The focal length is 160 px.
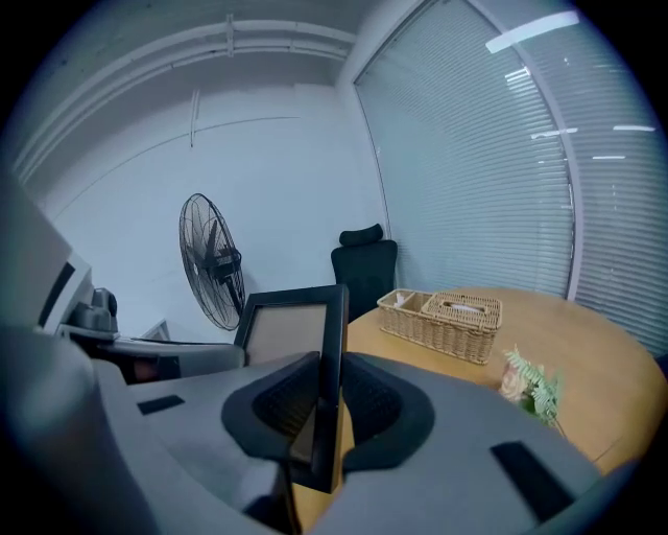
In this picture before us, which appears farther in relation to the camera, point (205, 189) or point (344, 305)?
point (205, 189)

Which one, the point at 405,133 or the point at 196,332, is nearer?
the point at 405,133

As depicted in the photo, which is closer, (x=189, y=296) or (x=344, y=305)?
(x=344, y=305)

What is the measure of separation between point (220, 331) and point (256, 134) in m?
1.56

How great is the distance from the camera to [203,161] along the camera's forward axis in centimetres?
81.3

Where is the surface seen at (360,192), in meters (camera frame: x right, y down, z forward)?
(0.238, -0.686, 1.270)

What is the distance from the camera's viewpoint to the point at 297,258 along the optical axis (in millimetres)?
1182

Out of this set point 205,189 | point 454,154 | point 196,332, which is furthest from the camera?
point 196,332

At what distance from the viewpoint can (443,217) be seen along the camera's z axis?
72.1 centimetres

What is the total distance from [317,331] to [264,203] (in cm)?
117.3

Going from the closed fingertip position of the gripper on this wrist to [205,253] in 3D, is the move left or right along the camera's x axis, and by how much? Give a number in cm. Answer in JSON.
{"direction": "left", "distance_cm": 67.1}

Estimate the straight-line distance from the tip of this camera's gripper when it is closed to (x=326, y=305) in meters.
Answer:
0.03

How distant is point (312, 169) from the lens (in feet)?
3.65

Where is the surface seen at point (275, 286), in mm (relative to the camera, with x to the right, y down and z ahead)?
(-441, 113, 1150)

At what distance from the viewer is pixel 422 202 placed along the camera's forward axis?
0.81 meters

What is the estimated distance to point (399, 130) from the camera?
2.466ft

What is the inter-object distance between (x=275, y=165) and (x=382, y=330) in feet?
4.17

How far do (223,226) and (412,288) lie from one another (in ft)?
3.83

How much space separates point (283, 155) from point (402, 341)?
1.38 metres

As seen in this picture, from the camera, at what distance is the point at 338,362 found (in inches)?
4.14

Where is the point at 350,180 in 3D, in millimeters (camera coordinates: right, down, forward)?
(144, -777, 1219)

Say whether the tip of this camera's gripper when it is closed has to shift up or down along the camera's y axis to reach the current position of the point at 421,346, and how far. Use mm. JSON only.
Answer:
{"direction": "down", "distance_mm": 130}

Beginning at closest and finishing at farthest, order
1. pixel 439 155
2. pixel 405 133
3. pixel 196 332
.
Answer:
pixel 439 155 → pixel 405 133 → pixel 196 332

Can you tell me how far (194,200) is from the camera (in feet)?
1.93

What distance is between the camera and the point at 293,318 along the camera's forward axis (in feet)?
0.43

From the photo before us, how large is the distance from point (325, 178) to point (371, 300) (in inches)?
39.69

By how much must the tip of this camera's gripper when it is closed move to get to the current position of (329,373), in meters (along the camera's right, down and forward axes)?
(0.004, 0.021, -0.003)
